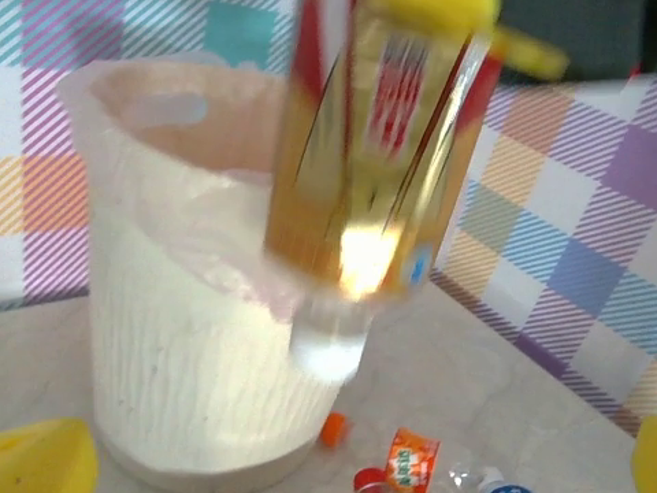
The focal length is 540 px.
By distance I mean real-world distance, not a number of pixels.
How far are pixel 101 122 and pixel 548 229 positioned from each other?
2.183ft

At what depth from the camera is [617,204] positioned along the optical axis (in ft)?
2.335

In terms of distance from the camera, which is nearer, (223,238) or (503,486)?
(223,238)

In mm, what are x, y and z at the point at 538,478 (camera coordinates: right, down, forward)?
(226, 250, 564)

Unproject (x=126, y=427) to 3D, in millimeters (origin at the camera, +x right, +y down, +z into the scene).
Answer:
(-158, 142, 429)

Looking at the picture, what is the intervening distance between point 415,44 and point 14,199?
52.8 centimetres

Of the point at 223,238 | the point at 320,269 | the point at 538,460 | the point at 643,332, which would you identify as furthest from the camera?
the point at 643,332

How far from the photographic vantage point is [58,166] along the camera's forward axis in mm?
567

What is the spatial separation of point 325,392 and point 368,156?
311 millimetres

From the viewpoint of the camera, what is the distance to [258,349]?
14.19 inches

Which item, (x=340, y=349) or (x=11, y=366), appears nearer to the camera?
(x=340, y=349)

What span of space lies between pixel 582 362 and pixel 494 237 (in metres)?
0.231

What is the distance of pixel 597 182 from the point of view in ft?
2.392

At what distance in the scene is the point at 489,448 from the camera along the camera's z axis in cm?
58.5

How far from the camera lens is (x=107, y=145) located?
314mm

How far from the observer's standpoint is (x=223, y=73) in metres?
0.499

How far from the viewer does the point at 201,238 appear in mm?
311
